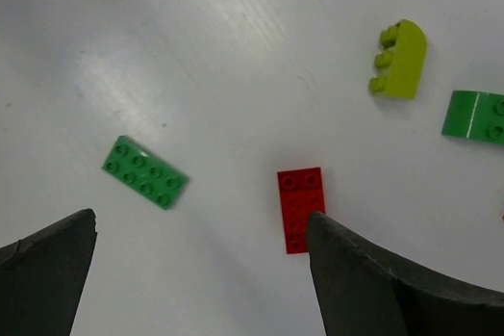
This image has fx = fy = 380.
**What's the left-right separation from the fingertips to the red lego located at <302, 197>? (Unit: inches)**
Right: 3 inches

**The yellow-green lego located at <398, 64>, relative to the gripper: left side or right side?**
Right

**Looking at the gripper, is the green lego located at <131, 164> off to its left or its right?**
Left

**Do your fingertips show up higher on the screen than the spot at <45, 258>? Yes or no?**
Yes

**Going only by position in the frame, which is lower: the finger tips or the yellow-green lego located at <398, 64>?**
The finger tips

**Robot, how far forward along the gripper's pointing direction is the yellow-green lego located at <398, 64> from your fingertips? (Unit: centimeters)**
12 centimeters

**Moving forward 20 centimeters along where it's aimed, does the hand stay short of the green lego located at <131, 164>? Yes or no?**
No

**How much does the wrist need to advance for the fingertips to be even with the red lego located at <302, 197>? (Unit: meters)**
0.08 meters

